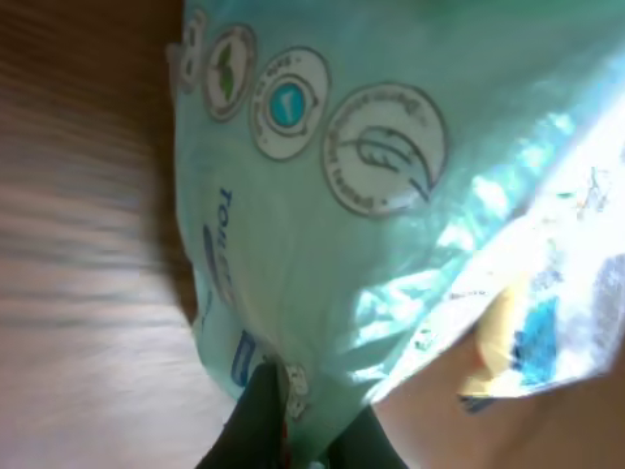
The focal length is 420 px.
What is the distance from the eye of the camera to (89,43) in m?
0.08

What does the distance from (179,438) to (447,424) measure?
0.866 ft

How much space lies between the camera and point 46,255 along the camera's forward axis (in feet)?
0.33

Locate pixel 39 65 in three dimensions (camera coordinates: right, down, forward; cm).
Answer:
(-5.4, -3.3, 8.1)

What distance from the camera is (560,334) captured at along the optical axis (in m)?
0.26

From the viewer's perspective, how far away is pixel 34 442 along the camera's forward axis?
0.13 metres

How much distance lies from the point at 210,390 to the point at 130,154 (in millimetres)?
100

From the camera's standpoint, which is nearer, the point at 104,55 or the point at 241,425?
the point at 241,425

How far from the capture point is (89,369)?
12.4cm

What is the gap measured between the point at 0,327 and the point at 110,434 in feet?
0.20

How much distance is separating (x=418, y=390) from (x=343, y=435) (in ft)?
0.77

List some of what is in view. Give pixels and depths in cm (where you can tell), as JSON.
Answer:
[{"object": "counter", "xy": [20, 261], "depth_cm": 9.7}, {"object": "pale green packet", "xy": [410, 223]}, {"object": "teal packet", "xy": [383, 235]}]

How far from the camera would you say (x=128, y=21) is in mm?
86

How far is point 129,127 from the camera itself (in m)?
0.10

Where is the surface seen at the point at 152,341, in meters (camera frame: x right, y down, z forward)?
(-0.051, 0.034, 0.133)

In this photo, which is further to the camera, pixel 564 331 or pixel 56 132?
pixel 564 331

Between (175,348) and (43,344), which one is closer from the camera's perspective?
(43,344)

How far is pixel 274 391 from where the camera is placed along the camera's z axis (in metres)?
0.08
